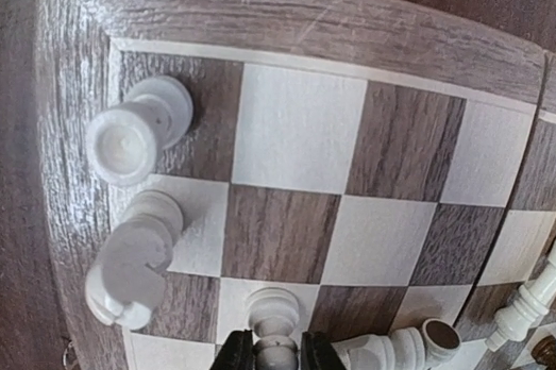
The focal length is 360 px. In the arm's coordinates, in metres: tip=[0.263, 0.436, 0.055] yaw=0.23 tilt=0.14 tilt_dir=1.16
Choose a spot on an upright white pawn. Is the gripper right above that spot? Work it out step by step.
Upright white pawn: pixel (274, 348)
Where the gripper would land: (276, 348)
Error right in the image ~ -0.001 m
Error up in the image ~ 0.007 m
Image right, in the arm's axes = (cos(yaw), sin(yaw)) = (cos(0.23), sin(0.23)) = (0.974, 0.228)
Image up, in the arm's axes = (-sin(yaw), cos(yaw)) = (-0.228, 0.974)
Move = error right * image right + error up * image up = -0.001 * (0.974, 0.228) + 0.007 * (-0.228, 0.974) = (-0.003, 0.007) m
New position = tip + move = (0.263, 0.436) + (-0.003, 0.007) = (0.260, 0.443) m
Length of the move = sqrt((-0.003)**2 + 0.007**2) = 0.008 m
Lined up (within 0.02 m)? 0.008 < 0.02, so yes
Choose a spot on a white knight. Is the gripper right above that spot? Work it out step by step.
White knight: pixel (130, 273)
Where the gripper would land: (276, 348)
Error right in the image ~ -0.030 m
Error up in the image ~ 0.040 m
Image right, in the arm's axes = (cos(yaw), sin(yaw)) = (cos(0.23), sin(0.23)) = (0.974, 0.228)
Image up, in the arm's axes = (-sin(yaw), cos(yaw)) = (-0.228, 0.974)
Move = error right * image right + error up * image up = -0.030 * (0.974, 0.228) + 0.040 * (-0.228, 0.974) = (-0.038, 0.032) m
New position = tip + move = (0.263, 0.436) + (-0.038, 0.032) = (0.225, 0.468) m
Length of the move = sqrt((-0.038)**2 + 0.032**2) = 0.050 m
Lined up (within 0.02 m)? 0.050 >= 0.02, so no
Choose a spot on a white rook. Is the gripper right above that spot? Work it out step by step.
White rook: pixel (128, 139)
Where the gripper would land: (276, 348)
Error right in the image ~ -0.025 m
Error up in the image ~ 0.066 m
Image right, in the arm's axes = (cos(yaw), sin(yaw)) = (cos(0.23), sin(0.23)) = (0.974, 0.228)
Image up, in the arm's axes = (-sin(yaw), cos(yaw)) = (-0.228, 0.974)
Move = error right * image right + error up * image up = -0.025 * (0.974, 0.228) + 0.066 * (-0.228, 0.974) = (-0.039, 0.059) m
New position = tip + move = (0.263, 0.436) + (-0.039, 0.059) = (0.224, 0.495) m
Length of the move = sqrt((-0.039)**2 + 0.059**2) = 0.071 m
Lined up (within 0.02 m)? 0.071 >= 0.02, so no
